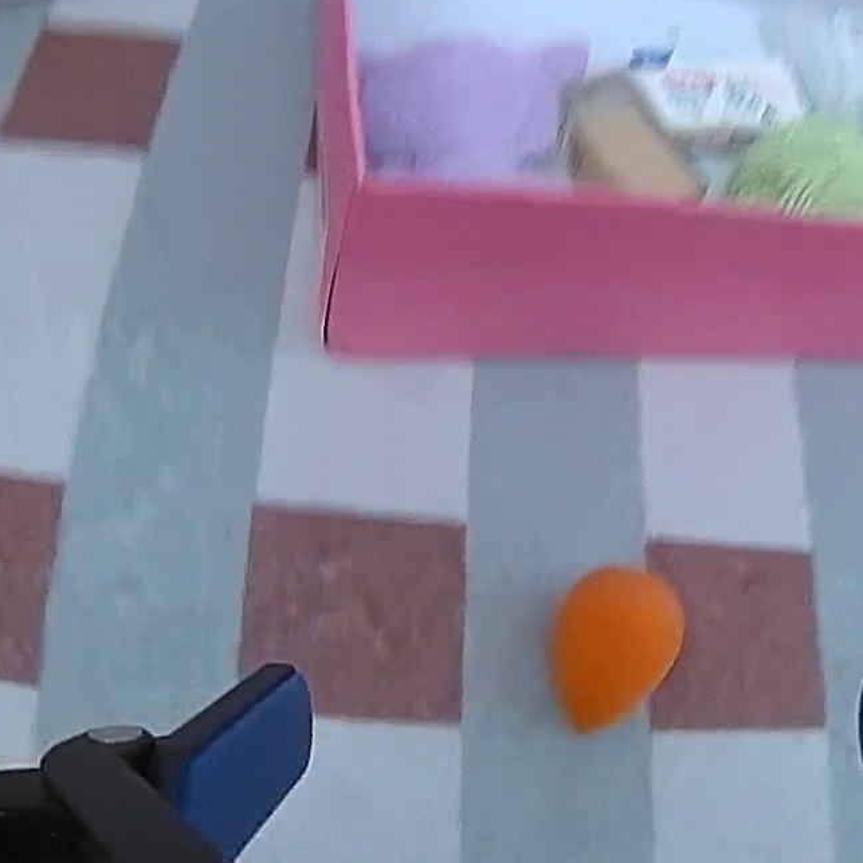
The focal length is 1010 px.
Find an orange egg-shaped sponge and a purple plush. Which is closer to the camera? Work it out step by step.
Orange egg-shaped sponge: pixel (616, 644), depth ≈ 30.6 cm
Purple plush: pixel (461, 106), depth ≈ 35.8 cm
Depths: 30.6 < 35.8
Closer to the camera: orange egg-shaped sponge
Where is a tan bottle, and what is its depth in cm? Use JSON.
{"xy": [628, 142], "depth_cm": 38.5}
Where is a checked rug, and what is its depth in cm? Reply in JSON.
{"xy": [28, 422], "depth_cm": 30.5}
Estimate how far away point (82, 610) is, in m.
0.29
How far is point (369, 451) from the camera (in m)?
0.34
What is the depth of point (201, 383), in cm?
33.0
